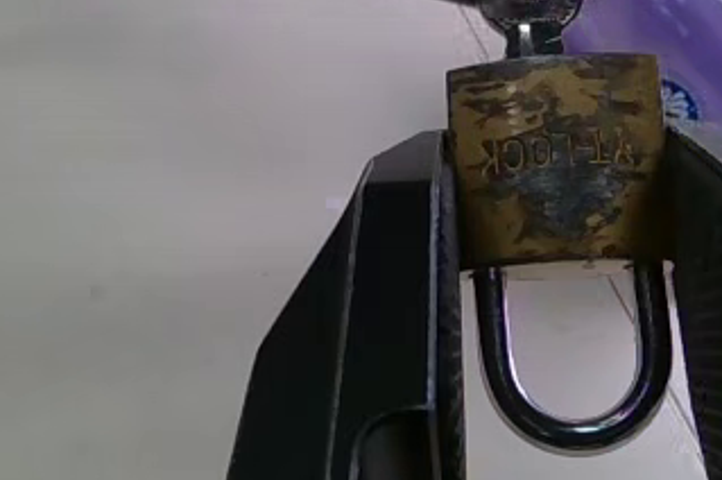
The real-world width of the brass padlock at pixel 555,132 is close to 2.2 cm.
